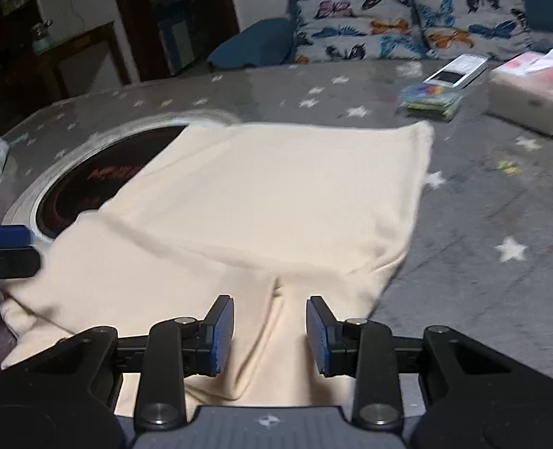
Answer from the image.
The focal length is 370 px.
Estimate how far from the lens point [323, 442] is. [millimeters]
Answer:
50
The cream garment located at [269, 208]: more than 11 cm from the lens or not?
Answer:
yes
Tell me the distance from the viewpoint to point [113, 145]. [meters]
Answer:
0.483
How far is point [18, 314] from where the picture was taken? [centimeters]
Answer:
22.3
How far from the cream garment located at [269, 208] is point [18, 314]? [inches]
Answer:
8.3
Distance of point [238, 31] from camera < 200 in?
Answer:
yes
